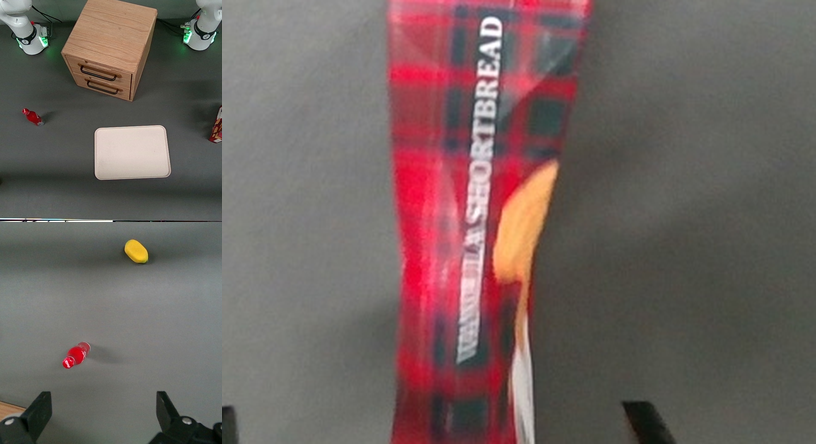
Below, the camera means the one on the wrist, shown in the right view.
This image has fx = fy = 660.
From the tips of the fingers, how far is it to the box at pixel (485, 155)?
[A] 12 centimetres
[B] 4 centimetres
[C] 2 centimetres
[D] 7 centimetres
Answer: D
